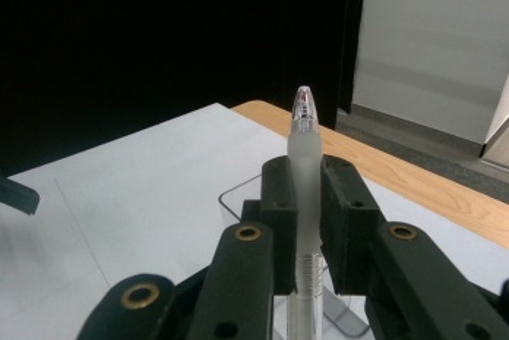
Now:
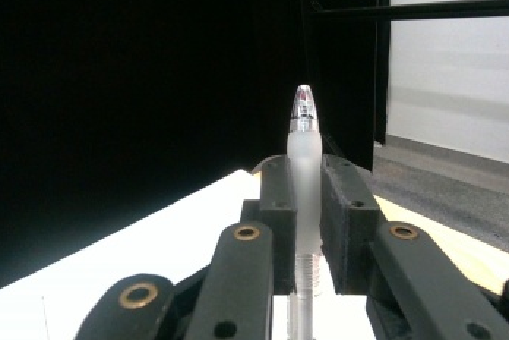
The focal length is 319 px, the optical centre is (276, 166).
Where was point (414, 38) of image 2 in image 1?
[382, 13]
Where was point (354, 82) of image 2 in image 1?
[323, 48]
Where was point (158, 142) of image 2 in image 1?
[138, 86]
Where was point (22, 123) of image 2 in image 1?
[10, 52]
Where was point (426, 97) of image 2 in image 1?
[389, 70]
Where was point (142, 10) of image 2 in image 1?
out of view
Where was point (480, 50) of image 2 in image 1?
[438, 29]
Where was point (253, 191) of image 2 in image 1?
[226, 119]
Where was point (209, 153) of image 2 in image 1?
[185, 101]
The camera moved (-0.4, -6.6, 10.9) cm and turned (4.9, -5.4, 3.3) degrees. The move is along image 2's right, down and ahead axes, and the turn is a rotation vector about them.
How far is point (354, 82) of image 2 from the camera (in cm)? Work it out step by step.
Same point in image 1: (323, 48)
Lens distortion: small
Corrected for the turn = (323, 48) rotated by (-4.9, 5.4, -3.3) degrees = (346, 73)
Disparity in y = 73 - 82 = -9 px, too small to triangulate
Depth by eye ≈ 114.4 cm
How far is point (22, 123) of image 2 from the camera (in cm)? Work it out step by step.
Same point in image 1: (10, 52)
Lens distortion: small
Corrected for the turn = (10, 52) rotated by (-4.9, 5.4, -3.3) degrees = (58, 102)
Disparity in x = 58 - 22 = 36 px
Pixels from centre = 58 - 276 = -218 px
Depth = (focal length × move right - pixels from centre × move ahead) / disparity = (319 × (-0.4) - (-218) × 10.9) / 36 = (-127.6 - (-2376.2)) / 36 = 2248.6 / 36 = 62.5 cm
